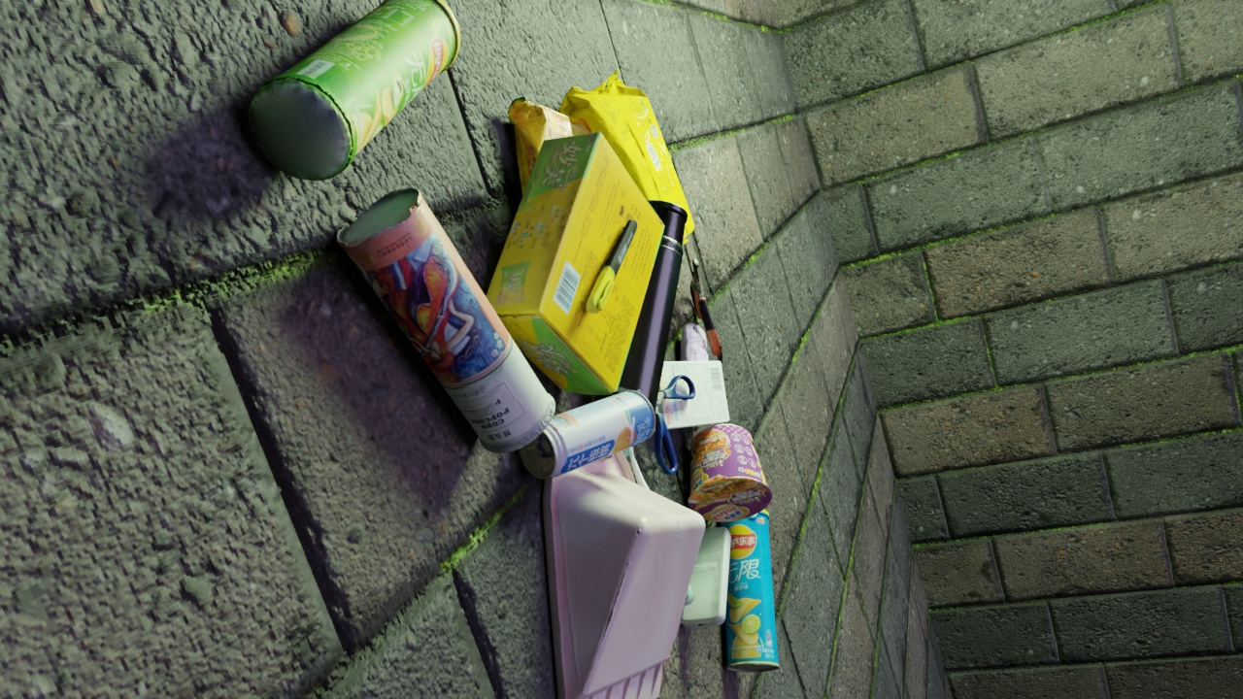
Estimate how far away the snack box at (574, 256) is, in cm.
87.7
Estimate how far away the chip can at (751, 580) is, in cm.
121.5
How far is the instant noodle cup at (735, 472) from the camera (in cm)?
118.9
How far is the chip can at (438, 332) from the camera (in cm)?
68.9
